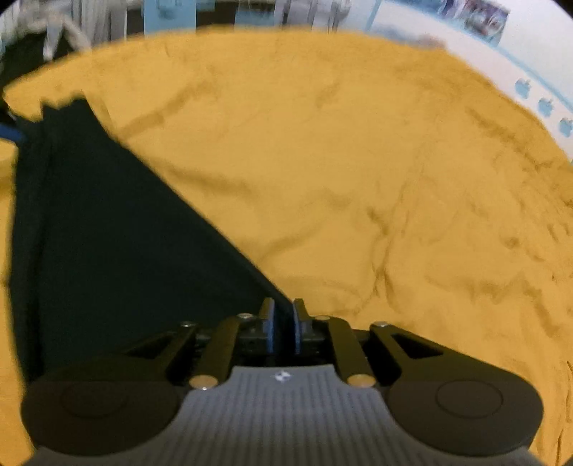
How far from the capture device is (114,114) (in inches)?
11.39

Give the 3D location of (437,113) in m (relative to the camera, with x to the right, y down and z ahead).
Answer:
(0.399, -0.339, 0.568)

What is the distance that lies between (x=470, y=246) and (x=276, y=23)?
1.83 m

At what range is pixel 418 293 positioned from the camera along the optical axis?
18.5 centimetres

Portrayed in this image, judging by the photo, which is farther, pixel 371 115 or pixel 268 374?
pixel 371 115

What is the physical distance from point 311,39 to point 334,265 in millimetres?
889

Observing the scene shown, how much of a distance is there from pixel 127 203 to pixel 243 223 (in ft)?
0.31

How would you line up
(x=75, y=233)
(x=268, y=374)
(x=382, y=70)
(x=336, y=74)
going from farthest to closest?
(x=382, y=70) → (x=336, y=74) → (x=75, y=233) → (x=268, y=374)

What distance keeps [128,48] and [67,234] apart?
0.65 meters

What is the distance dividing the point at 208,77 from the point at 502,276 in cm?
52.9

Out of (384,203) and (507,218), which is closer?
(384,203)

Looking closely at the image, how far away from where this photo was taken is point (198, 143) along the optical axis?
0.26 metres

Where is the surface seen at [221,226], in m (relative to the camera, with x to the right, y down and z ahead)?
(-0.049, -0.012, 0.199)

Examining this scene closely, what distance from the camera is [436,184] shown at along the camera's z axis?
0.997 feet

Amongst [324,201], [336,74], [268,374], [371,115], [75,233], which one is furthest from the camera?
[336,74]

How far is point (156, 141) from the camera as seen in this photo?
25.6cm

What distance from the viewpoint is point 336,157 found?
0.946ft

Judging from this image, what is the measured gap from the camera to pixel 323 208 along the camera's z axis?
22.9 centimetres

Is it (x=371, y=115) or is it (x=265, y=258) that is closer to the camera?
(x=265, y=258)

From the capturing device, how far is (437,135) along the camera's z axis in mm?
443

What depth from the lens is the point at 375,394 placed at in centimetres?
5.3

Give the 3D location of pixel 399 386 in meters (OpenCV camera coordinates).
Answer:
(0.027, 0.034, 0.053)

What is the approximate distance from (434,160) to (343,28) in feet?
5.55
